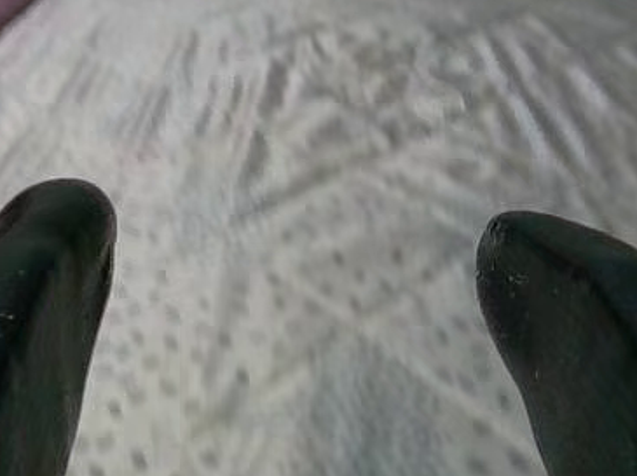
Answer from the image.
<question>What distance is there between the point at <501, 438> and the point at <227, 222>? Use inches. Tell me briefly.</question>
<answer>About 7.3 inches apart.</answer>
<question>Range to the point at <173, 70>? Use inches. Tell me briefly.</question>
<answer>Looks like 22.4 inches.</answer>
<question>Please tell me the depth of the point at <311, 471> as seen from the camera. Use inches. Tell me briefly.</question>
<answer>10.9 inches or so.</answer>
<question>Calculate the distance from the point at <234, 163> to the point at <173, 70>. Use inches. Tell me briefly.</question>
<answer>About 6.3 inches, straight-line.</answer>
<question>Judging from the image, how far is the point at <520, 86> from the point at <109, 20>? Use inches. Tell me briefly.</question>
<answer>I'd say 15.2 inches.</answer>
